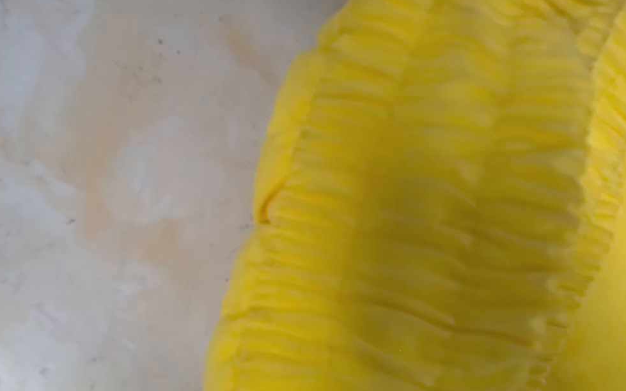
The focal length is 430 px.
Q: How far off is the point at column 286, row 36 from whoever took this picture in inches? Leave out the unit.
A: 5.1
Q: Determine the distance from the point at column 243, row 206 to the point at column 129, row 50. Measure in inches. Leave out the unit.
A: 1.9
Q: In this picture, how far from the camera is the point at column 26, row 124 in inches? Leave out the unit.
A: 4.3
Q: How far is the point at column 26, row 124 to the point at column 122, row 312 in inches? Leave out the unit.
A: 1.9
